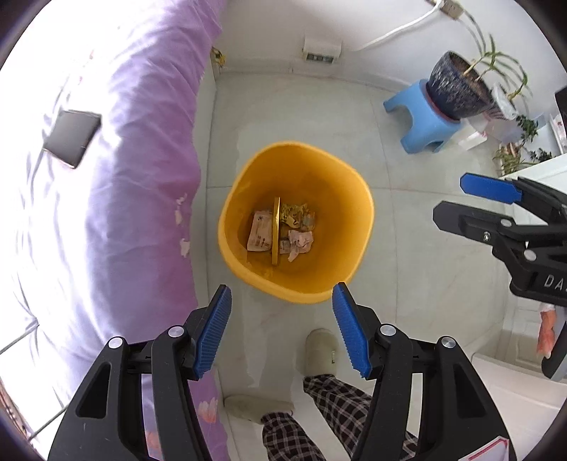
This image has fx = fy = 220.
Q: Say how far the point at (x=149, y=321) is from the point at (x=194, y=213). (Unit: centimeters) Just the number.
A: 39.6
Q: Say how far the point at (x=192, y=115) is from the point at (x=237, y=69). (Unit: centimeters) Just the number.
A: 61.9
Q: Say how far the point at (x=393, y=165) is from the point at (x=384, y=90). (Unit: centimeters) Just the number.
A: 42.4
Q: Tell me: the point at (x=243, y=306) or the point at (x=384, y=90), which is nearer the camera?
A: point at (x=243, y=306)
Q: Is the point at (x=149, y=321) less than 27 cm out from the lens?
A: Yes.
